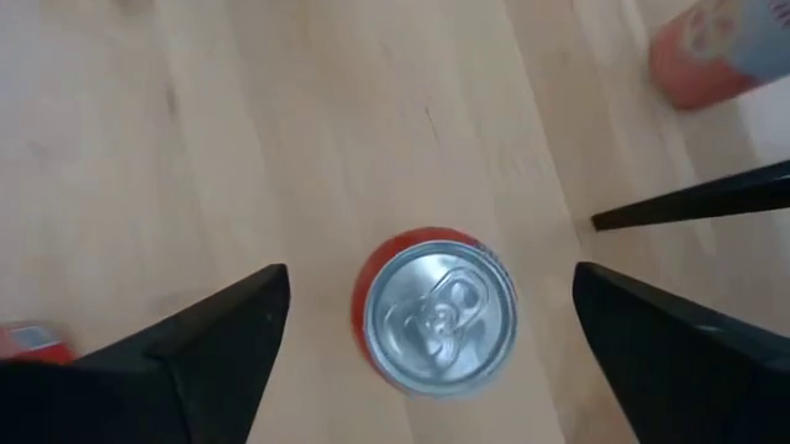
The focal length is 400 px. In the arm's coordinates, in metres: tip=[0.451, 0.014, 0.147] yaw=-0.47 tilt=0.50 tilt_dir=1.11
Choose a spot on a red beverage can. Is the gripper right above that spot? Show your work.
Red beverage can: pixel (441, 312)
Where the gripper would land: (426, 288)
Error right in the image ~ 0.005 m
Error up in the image ~ -0.008 m
Image right, in the arm's axes = (cos(yaw), sin(yaw)) = (cos(-0.47), sin(-0.47)) = (0.892, -0.453)
Image up, in the arm's axes = (-sin(yaw), cos(yaw)) = (0.453, 0.892)
Move = error right * image right + error up * image up = 0.005 * (0.892, -0.453) + (-0.008) * (0.453, 0.892) = (0.001, -0.009) m
New position = tip + move = (0.451, 0.014) + (0.001, -0.009) = (0.452, 0.005) m
Length of the move = sqrt(0.001**2 + (-0.009)**2) = 0.009 m
Lined up (within 0.02 m)? 0.009 < 0.02, so yes
